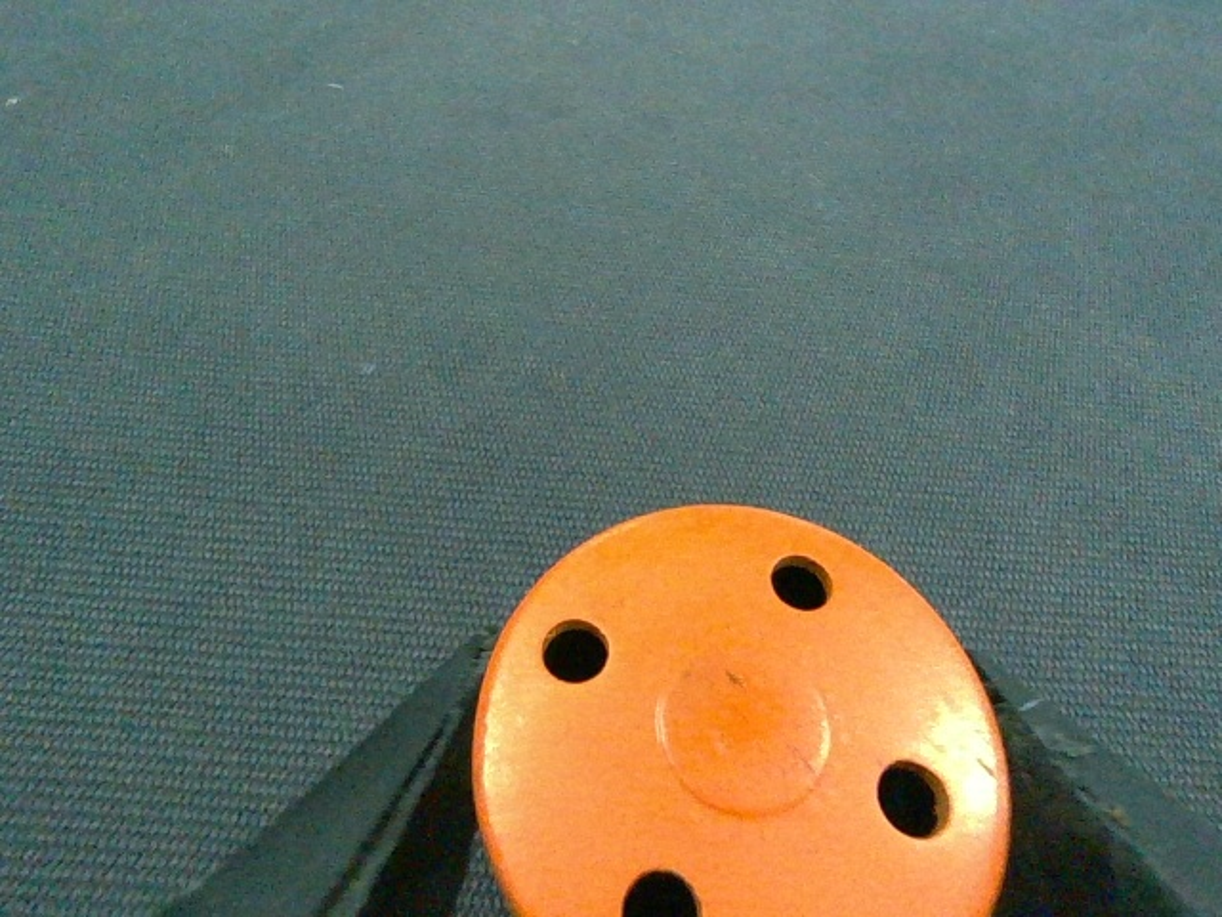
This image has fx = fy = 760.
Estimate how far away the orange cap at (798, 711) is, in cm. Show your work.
Real span ≈ 5.0 cm
Edges: (478, 711), (991, 711)
Apparent span = 991 - 478 = 513 px
Distance = focal length × real span / apparent span = 760 × 5.0 / 513 = 7.4 cm
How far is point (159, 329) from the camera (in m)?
0.182
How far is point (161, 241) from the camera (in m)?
0.203
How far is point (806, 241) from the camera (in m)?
0.224
